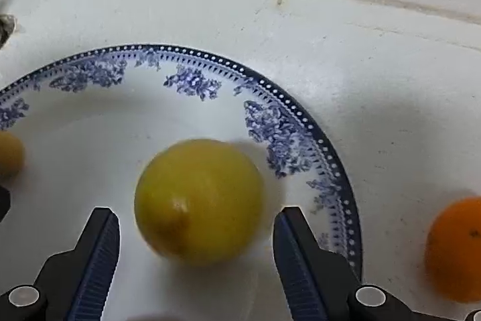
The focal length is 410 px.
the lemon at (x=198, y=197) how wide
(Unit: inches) 1.7 in
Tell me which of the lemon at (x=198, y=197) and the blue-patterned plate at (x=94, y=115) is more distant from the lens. the blue-patterned plate
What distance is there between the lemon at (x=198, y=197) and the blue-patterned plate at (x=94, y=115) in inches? 3.9 in
